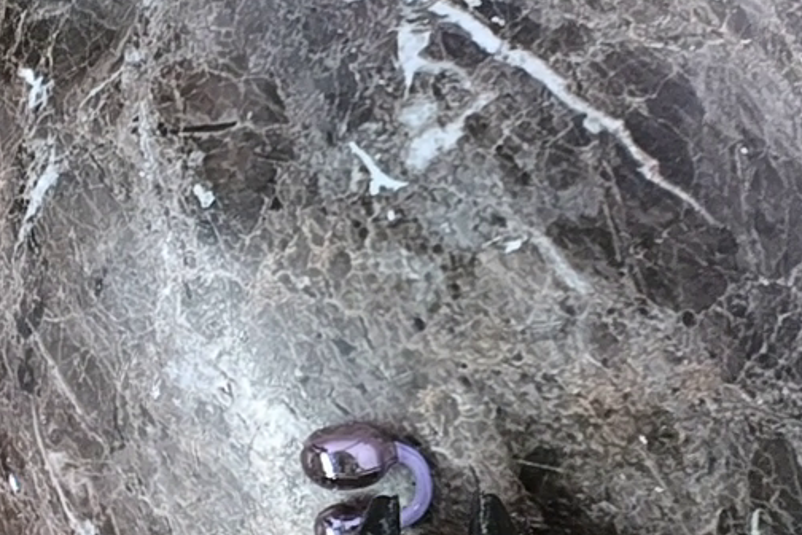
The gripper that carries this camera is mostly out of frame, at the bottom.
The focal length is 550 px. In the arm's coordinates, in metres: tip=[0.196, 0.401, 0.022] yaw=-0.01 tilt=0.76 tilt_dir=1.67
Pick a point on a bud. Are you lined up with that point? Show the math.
Bud: at (355, 457)
Going straight down, the gripper lands at: (439, 507)
Error right in the picture ~ -0.016 m
Error up in the picture ~ 0.011 m
Picture right, in the arm's axes = (cos(yaw), sin(yaw)) = (cos(-0.01), sin(-0.01)) = (1.000, -0.010)
Picture up, in the arm's axes = (-sin(yaw), cos(yaw)) = (0.010, 1.000)
Move = error right * picture right + error up * picture up = -0.016 * (1.000, -0.010) + 0.011 * (0.010, 1.000) = (-0.016, 0.011) m
New position = tip + move = (0.196, 0.401) + (-0.016, 0.011) = (0.180, 0.412) m
Distance to move = sqrt((-0.016)**2 + 0.011**2) = 0.019 m
Lined up (within 0.02 m)? 0.019 < 0.02, so yes
